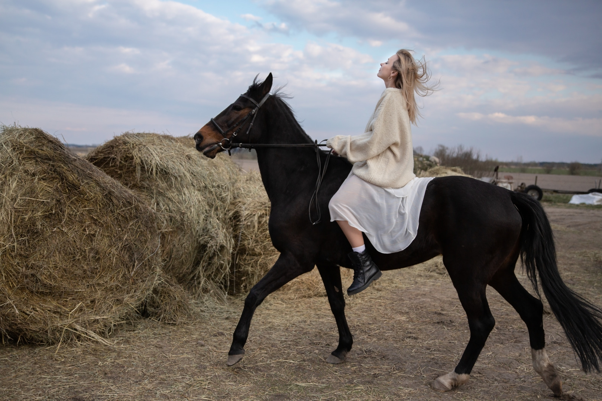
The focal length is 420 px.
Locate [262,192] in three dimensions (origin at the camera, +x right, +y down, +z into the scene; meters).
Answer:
(-0.56, -0.11, 6.27)

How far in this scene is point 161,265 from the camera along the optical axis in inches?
183

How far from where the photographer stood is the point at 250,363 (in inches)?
148

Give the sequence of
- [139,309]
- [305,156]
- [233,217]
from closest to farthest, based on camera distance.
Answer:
1. [305,156]
2. [139,309]
3. [233,217]

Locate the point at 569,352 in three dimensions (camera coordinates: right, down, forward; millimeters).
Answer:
(2556, 1449, 4031)

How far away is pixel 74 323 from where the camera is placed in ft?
12.9

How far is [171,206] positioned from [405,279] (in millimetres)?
4078

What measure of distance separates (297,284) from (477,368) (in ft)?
8.86

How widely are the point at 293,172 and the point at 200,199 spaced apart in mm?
2067

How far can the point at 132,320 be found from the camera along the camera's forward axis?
4.61m

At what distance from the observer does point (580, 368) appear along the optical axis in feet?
12.1

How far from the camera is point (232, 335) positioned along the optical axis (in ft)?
14.6

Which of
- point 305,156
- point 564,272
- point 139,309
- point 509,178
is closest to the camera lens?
point 305,156

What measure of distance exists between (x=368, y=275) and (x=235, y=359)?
1.32 m

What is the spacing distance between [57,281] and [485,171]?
65.1 ft

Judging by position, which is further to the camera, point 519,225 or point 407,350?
point 407,350

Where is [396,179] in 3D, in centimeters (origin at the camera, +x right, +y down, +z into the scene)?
(78, -17, 345)

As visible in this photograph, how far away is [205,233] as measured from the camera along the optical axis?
17.9 feet

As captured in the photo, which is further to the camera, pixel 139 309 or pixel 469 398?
pixel 139 309

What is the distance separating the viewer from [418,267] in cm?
803

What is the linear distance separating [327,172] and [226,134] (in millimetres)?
956

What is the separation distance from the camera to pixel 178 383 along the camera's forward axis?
3.26 metres

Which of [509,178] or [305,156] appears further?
[509,178]
